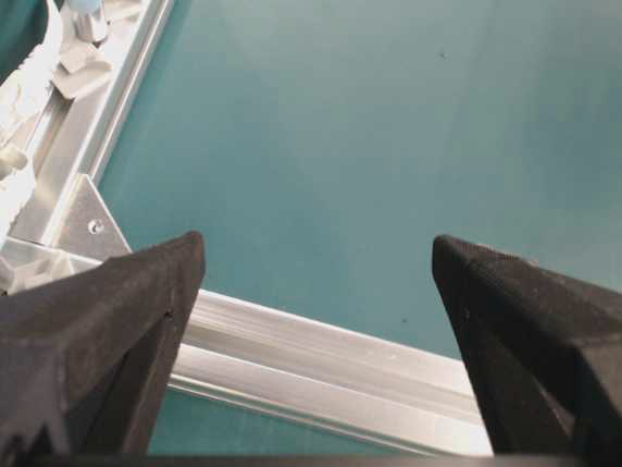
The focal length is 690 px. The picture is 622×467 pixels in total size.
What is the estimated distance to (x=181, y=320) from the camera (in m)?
0.150

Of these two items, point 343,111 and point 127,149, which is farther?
point 343,111

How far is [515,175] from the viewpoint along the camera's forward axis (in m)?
0.293

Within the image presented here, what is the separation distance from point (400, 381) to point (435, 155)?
4.21 inches

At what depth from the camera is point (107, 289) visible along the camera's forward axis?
0.114m

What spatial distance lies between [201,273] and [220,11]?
17.1 centimetres

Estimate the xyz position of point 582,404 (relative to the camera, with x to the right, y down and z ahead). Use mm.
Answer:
(38, 24, 97)

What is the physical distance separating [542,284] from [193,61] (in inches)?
8.22

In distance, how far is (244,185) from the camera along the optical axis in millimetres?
274

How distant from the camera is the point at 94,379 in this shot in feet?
0.323

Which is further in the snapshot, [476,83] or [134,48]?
[476,83]

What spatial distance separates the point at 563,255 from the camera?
0.283 meters

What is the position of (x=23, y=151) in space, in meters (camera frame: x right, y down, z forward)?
(-0.095, -0.027, 0.225)

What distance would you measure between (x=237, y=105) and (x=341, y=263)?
8.0cm

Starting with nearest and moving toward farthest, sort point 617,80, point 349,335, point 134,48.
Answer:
point 349,335, point 134,48, point 617,80

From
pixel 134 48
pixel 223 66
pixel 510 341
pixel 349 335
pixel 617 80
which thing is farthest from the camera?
pixel 617 80

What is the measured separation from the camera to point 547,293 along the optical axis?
0.381 ft

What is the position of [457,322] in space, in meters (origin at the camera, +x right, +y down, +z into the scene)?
(0.032, 0.019, 0.151)

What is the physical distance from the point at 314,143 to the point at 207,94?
0.162 ft

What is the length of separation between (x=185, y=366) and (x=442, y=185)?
0.132 meters

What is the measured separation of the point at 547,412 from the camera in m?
0.125

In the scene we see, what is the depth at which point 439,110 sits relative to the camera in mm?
299

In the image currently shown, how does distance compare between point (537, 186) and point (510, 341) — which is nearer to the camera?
point (510, 341)
